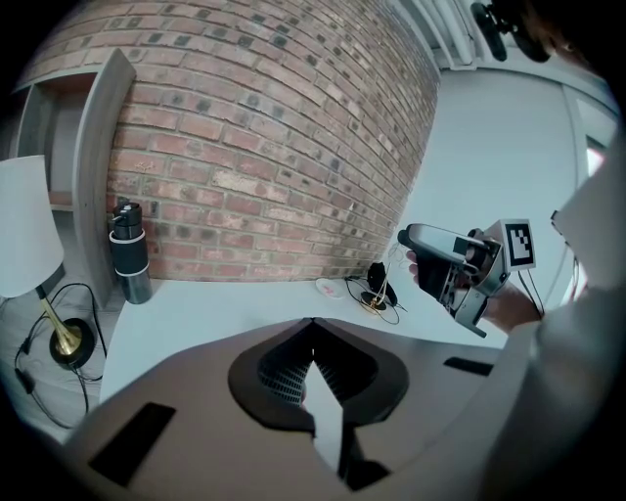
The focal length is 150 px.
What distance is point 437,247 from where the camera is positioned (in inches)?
5.50

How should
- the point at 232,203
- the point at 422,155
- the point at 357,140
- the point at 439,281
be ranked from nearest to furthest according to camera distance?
the point at 439,281 → the point at 232,203 → the point at 357,140 → the point at 422,155

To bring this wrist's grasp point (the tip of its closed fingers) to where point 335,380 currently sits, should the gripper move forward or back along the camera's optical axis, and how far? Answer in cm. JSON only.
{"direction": "back", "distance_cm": 3.2}

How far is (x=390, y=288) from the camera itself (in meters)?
0.780

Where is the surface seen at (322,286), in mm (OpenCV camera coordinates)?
(54, 184, 699)

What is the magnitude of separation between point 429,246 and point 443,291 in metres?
0.104

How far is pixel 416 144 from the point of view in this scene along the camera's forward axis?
27.54 inches

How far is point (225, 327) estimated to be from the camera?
13.12 inches

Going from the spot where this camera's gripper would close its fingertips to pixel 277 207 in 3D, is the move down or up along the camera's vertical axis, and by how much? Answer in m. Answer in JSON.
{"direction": "up", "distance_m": 0.188}

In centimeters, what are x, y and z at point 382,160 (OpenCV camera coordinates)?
(35.2, -42.8, 62.1)

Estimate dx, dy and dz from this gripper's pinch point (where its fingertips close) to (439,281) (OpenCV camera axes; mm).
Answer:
(193, -2, 76)

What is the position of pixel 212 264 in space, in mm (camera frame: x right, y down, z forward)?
(-327, 55, 438)

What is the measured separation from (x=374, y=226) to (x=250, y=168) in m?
0.700

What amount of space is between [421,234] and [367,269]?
911mm

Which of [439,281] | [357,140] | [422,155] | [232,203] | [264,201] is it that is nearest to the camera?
[439,281]

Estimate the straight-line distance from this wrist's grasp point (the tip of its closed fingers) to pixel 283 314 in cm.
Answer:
39.9

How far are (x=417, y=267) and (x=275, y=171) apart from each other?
1.445 feet

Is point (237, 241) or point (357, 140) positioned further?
point (357, 140)

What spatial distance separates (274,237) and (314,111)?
45.1 cm

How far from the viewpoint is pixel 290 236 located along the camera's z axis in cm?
55.3

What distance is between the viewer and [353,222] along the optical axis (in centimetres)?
70.3

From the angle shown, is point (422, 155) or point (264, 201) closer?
point (264, 201)

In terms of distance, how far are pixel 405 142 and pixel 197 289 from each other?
1.185m

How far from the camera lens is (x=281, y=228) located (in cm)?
51.7

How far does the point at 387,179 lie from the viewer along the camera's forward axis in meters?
0.700

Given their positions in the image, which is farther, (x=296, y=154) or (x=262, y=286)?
(x=262, y=286)

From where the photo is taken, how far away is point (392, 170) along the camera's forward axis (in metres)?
0.688
